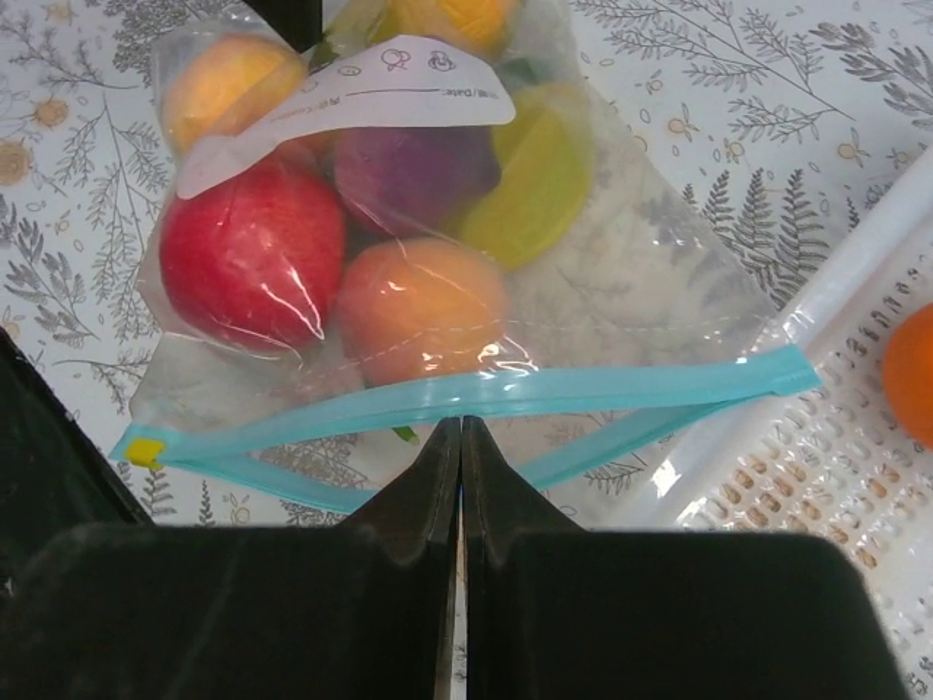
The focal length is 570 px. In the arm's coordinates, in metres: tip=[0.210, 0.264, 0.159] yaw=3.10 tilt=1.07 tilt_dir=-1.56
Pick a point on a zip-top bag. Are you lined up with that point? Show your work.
Zip-top bag: at (626, 277)
Going straight down, the gripper lands at: (489, 449)
Error right in the picture ≈ 0.070 m
Error up in the picture ≈ 0.085 m
Picture right, in the arm's axes = (cos(yaw), sin(yaw)) = (cos(3.10), sin(3.10)) = (-0.999, 0.042)
Picture up, in the arm's axes = (-sin(yaw), cos(yaw)) = (-0.042, -0.999)
Move = error right × picture right + error up × picture up = 0.070 × (-0.999, 0.042) + 0.085 × (-0.042, -0.999) = (-0.074, -0.082) m
Target = tip + move = (0.210, 0.264) + (-0.074, -0.082) = (0.136, 0.182) m
Length of the move = √((-0.074)² + (-0.082)²) = 0.110 m
Lined up (within 0.02 m)? 0.110 ≥ 0.02, so no
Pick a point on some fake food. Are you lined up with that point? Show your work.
Fake food: at (254, 248)
Going straight down, the gripper lands at: (489, 449)
Error right in the picture ≈ -0.077 m
Error up in the picture ≈ 0.066 m
Picture right, in the arm's axes = (cos(yaw), sin(yaw)) = (cos(3.10), sin(3.10)) = (-0.999, 0.042)
Picture up, in the arm's axes = (-sin(yaw), cos(yaw)) = (-0.042, -0.999)
Move = error right × picture right + error up × picture up = -0.077 × (-0.999, 0.042) + 0.066 × (-0.042, -0.999) = (0.074, -0.069) m
Target = tip + move = (0.210, 0.264) + (0.074, -0.069) = (0.284, 0.195) m
Length of the move = √(0.074² + (-0.069)²) = 0.101 m
Lined up (within 0.02 m)? 0.101 ≥ 0.02, so no
